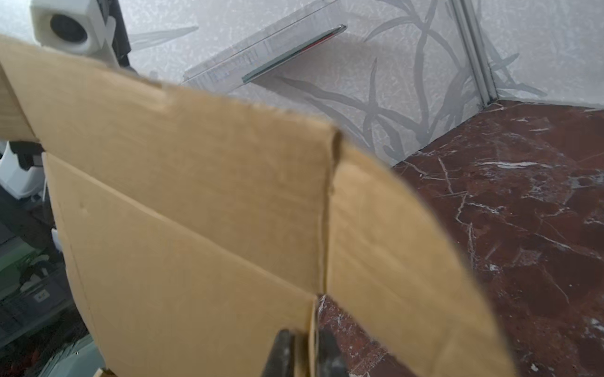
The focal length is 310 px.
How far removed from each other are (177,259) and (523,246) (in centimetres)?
44.8

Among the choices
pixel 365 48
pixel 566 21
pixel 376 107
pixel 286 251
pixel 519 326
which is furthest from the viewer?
pixel 376 107

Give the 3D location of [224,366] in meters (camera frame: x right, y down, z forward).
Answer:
(-0.034, 0.072, 0.144)

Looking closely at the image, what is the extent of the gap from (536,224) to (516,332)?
16.2 centimetres

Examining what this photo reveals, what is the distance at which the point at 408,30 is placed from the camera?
2.469 feet

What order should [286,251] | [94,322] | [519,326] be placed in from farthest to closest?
[519,326] → [94,322] → [286,251]

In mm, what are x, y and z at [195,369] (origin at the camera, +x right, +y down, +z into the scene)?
(-52, 82, 161)

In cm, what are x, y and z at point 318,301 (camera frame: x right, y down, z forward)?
(0.5, 3.0, 9.4)

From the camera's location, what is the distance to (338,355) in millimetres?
84

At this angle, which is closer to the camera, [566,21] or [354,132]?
[566,21]

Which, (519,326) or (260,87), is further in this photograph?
(260,87)

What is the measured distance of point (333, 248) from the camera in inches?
3.11

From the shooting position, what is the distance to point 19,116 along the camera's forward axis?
0.449 ft

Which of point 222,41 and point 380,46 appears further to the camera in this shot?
point 380,46

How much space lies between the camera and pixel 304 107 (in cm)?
76.5

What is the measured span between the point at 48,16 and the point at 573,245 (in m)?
0.541

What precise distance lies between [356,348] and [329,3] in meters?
0.573

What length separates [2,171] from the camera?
40.5 centimetres

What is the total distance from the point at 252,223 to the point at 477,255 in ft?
1.449

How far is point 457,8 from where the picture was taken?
742 millimetres

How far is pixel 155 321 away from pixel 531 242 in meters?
0.449

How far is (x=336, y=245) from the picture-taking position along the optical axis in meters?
0.078

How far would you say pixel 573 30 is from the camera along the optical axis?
1.840 ft
